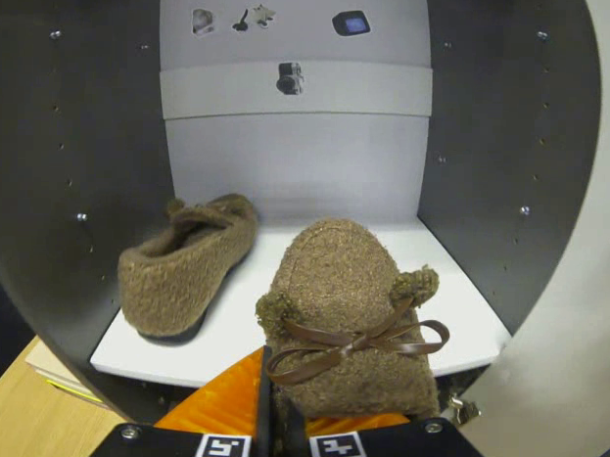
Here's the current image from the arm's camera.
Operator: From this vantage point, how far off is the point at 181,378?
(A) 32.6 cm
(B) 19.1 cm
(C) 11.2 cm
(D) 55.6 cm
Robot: B
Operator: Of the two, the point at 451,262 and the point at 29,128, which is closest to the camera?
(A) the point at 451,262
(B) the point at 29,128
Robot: B
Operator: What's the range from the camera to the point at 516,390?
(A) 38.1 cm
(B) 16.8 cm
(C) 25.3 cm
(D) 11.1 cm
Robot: B
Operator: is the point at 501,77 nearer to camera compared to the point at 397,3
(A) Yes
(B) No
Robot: A
